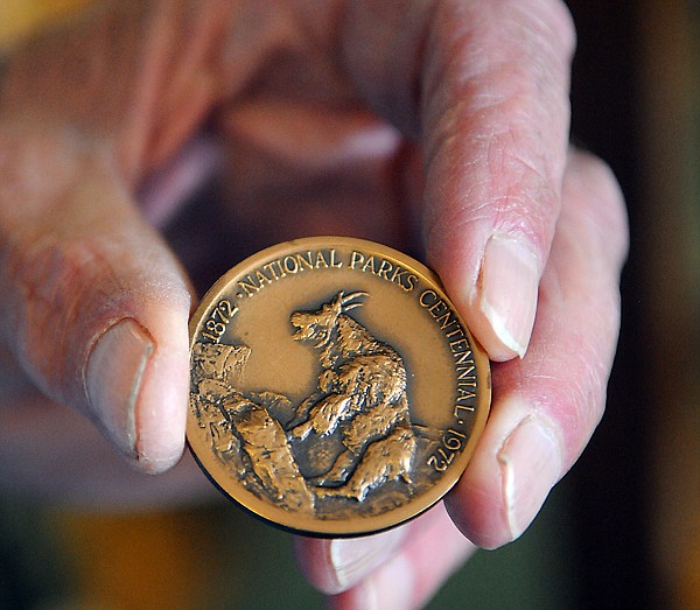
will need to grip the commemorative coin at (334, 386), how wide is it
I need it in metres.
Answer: around 0.039 metres
